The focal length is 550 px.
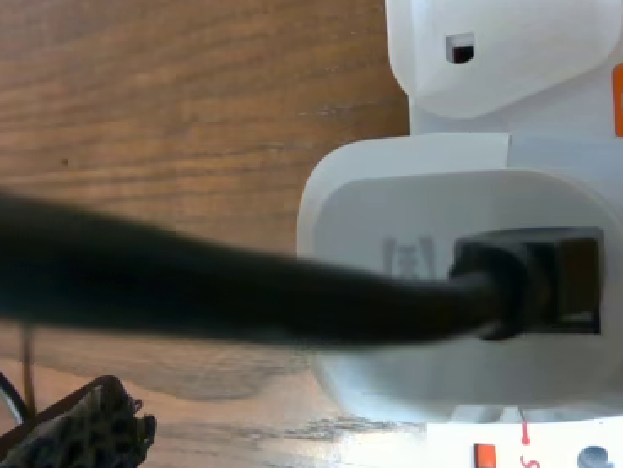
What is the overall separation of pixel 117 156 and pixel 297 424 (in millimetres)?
102

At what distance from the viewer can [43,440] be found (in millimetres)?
78

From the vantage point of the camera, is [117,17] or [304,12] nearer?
[304,12]

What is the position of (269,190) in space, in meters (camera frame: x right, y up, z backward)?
(-0.012, 0.013, -0.162)

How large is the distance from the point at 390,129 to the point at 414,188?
0.064 metres

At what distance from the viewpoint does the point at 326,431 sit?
16.0 cm

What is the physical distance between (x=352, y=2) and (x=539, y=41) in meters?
0.062

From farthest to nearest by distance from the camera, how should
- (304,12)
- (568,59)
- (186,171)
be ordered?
1. (186,171)
2. (304,12)
3. (568,59)

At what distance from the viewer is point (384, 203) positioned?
0.088 meters

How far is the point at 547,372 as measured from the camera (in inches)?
3.08

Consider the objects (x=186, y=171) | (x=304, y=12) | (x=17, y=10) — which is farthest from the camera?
(x=17, y=10)

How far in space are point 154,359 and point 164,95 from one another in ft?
0.275

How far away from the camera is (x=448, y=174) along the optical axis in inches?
3.29

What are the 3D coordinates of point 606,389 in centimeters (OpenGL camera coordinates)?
(4.3, -2.3, -7.5)

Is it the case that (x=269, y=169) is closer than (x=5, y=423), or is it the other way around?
(x=269, y=169)

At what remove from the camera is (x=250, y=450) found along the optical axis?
0.564ft

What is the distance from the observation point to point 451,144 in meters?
0.087

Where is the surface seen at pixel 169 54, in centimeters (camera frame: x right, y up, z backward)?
(-4.3, 5.6, -17.4)

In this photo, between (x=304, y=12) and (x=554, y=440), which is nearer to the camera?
(x=554, y=440)

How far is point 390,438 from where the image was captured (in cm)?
15.2

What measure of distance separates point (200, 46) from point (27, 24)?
0.073 metres

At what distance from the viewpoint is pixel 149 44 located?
6.99 inches
